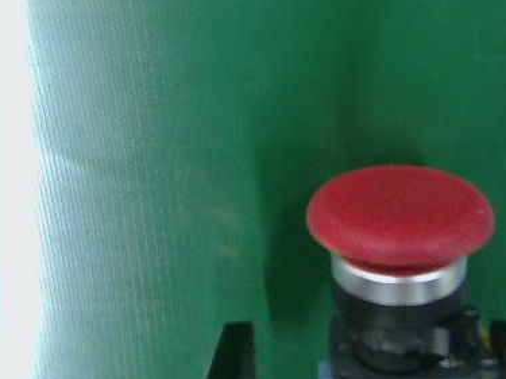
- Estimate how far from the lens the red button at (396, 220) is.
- About 125 millimeters.
